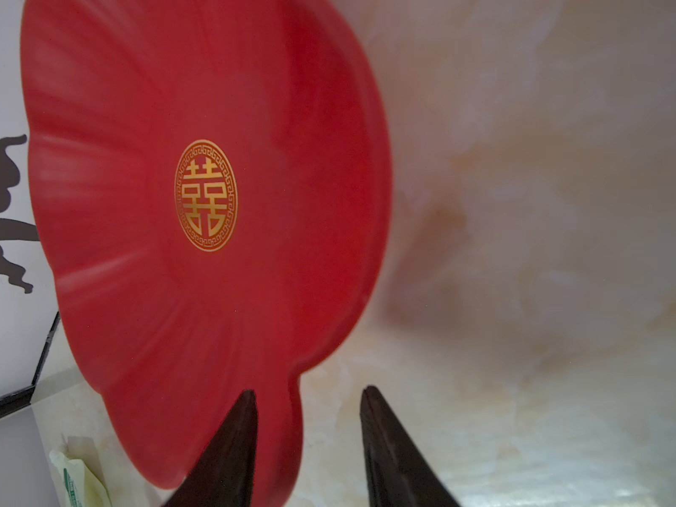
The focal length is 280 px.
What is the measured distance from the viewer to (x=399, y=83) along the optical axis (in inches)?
3.87

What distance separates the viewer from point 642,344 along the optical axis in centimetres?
8.1

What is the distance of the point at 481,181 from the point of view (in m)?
0.092

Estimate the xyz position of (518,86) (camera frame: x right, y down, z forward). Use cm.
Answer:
(5.0, -4.4, 8.4)

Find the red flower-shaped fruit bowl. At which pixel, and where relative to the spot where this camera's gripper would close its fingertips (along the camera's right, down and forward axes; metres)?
(177, 307), offset (-0.091, -0.015, 0.076)

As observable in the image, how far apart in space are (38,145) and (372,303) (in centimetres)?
22.5

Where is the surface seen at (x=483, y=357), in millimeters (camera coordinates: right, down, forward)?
(47, 32, 100)

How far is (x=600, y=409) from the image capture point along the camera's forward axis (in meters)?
0.088

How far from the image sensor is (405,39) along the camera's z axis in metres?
0.095

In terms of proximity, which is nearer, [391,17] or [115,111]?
[391,17]

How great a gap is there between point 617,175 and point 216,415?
0.169 metres

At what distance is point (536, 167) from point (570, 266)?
27mm

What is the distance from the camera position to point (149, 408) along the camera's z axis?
0.151 m

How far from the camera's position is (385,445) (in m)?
0.071

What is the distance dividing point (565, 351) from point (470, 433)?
41 millimetres

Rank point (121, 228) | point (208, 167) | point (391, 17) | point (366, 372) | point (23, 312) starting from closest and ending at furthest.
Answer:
point (391, 17) → point (366, 372) → point (208, 167) → point (121, 228) → point (23, 312)

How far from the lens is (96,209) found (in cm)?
17.8
